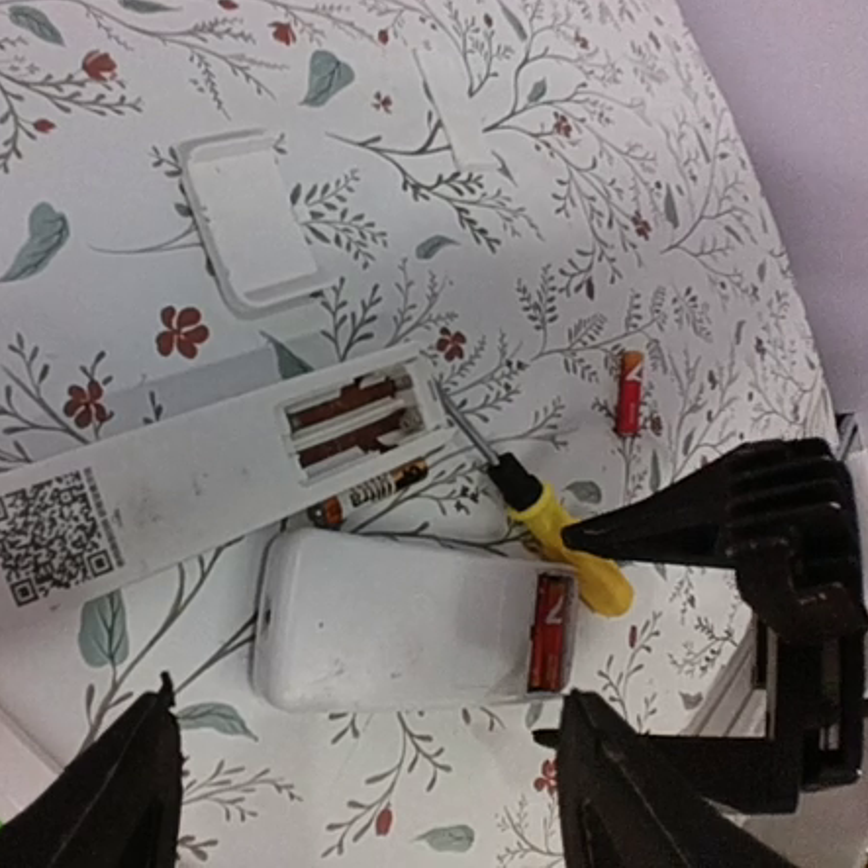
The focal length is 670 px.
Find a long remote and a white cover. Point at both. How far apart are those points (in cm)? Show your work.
Long remote: at (140, 496), depth ≈ 15.4 cm
White cover: at (247, 222), depth ≈ 20.7 cm
Gap across the image ≈ 8.1 cm
Depth gap = 20.7 - 15.4 = 5.3 cm
Distance = sqrt(gap across the image^2 + depth gap^2) = sqrt(8.1^2 + 5.3^2) = 9.7 cm
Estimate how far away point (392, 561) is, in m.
0.196
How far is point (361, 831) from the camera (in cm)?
19.0
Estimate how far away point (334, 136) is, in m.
0.237
